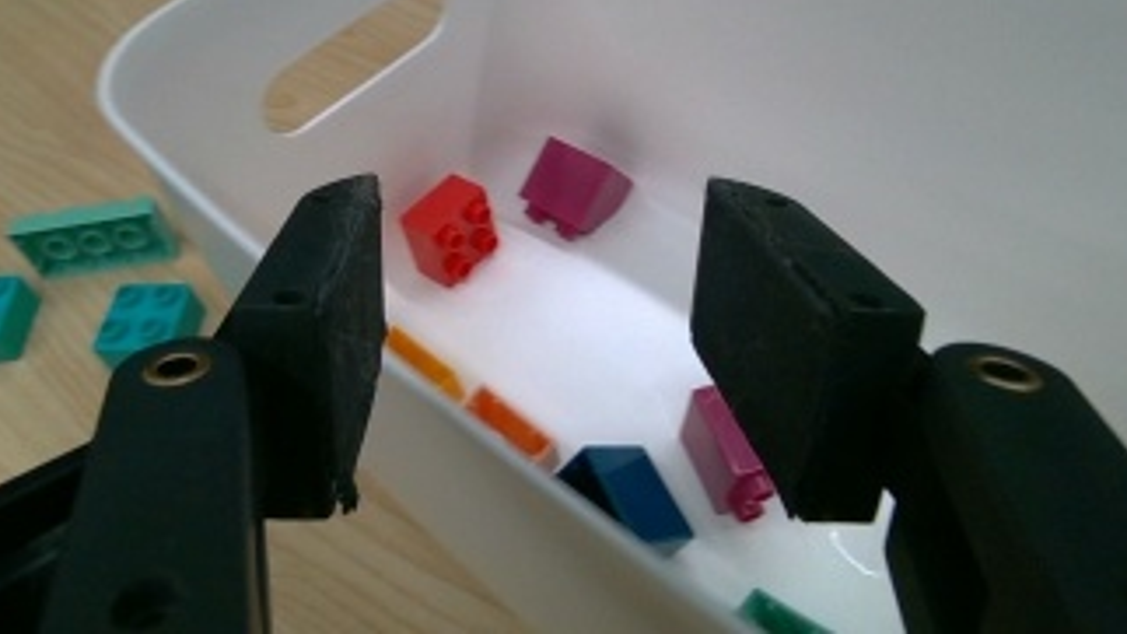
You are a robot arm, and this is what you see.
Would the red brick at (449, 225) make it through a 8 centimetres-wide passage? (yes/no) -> yes
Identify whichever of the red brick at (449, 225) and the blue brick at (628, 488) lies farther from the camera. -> the red brick
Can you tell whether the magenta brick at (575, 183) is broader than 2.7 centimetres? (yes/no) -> yes
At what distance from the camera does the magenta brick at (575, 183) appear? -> 30.9 centimetres
